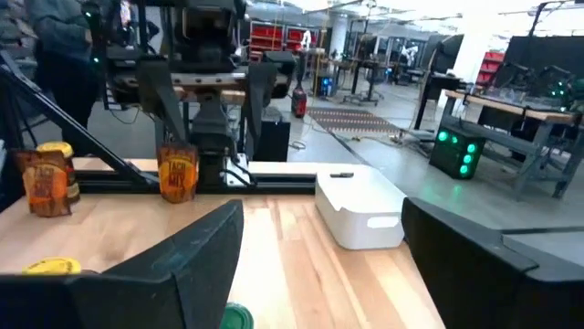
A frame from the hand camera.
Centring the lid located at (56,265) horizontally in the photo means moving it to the right.
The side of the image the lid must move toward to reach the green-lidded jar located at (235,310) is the right.
